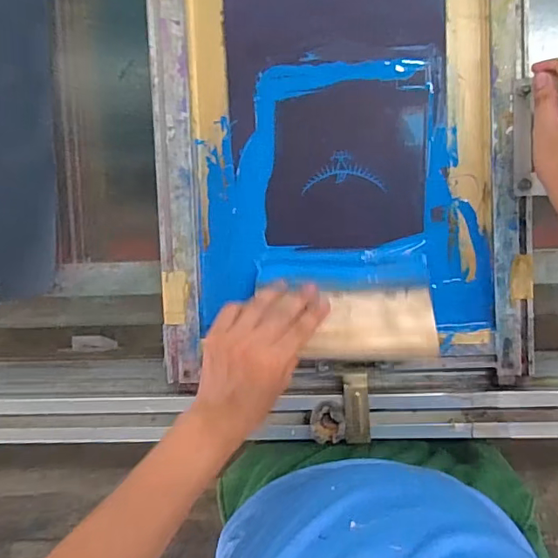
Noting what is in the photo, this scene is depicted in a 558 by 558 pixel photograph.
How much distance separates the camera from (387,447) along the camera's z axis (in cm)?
56.6

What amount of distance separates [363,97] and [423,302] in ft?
0.750

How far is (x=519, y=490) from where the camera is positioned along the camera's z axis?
51.2 centimetres

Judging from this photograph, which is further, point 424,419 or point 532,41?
point 424,419

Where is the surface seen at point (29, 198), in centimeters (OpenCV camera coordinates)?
(-30.1, -10.1, 61.8)

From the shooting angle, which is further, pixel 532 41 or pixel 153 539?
pixel 532 41

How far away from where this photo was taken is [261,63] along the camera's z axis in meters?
0.516

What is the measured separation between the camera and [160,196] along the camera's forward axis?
0.533m

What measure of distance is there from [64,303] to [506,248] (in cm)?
50.2

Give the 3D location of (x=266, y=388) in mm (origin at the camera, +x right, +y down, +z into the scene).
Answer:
(-9, 91, 432)

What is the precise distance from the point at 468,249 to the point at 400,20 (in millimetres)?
260

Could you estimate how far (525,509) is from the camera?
0.493 m

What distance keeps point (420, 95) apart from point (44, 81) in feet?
1.410

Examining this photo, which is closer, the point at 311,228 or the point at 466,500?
the point at 466,500

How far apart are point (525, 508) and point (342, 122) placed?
44.0cm

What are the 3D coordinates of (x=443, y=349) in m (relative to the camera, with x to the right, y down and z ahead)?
(0.175, 0.073, 0.515)

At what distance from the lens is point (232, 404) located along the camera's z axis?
1.449 feet

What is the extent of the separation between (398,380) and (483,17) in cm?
39.9

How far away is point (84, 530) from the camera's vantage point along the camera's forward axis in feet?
1.311

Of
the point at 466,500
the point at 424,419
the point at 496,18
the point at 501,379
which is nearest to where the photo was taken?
the point at 466,500

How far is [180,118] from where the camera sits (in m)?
0.513

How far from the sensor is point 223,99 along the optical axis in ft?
1.738

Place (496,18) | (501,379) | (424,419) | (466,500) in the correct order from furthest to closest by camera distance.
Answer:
(424,419) > (501,379) > (496,18) > (466,500)
